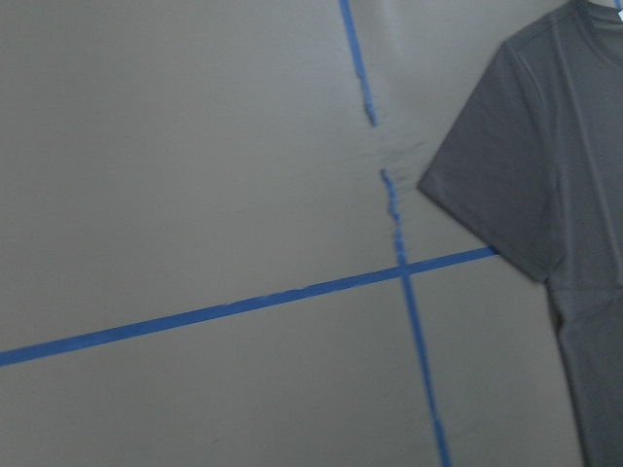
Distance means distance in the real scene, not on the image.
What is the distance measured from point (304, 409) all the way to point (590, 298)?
33.7cm

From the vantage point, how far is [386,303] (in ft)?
1.385

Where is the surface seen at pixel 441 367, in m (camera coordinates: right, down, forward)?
(0.122, 0.124, 0.427)

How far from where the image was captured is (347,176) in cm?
43.1

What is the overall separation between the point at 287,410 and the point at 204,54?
321 mm

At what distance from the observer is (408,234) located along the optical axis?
0.440 metres

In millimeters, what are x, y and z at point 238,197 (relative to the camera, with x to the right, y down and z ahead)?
(-64, -34, 397)

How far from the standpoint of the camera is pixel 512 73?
1.682 feet

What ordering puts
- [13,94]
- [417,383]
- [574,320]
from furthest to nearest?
1. [574,320]
2. [417,383]
3. [13,94]

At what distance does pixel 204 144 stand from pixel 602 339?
46.0cm

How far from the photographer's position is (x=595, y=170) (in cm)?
52.4

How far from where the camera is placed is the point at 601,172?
0.527m

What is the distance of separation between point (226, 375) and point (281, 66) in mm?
284

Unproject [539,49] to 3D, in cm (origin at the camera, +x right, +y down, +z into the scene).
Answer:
(26.9, -22.1, 53.3)

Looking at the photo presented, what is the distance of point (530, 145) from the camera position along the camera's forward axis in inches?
19.72

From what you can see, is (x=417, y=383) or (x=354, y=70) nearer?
(x=417, y=383)

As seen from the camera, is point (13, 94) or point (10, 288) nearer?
point (10, 288)

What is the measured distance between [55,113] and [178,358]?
0.221 m

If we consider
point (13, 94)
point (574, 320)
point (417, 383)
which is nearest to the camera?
point (13, 94)

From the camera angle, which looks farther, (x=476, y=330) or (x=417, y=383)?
(x=476, y=330)

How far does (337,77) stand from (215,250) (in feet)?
0.686

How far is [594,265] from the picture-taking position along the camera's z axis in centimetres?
50.1

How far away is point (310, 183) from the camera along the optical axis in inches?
16.50
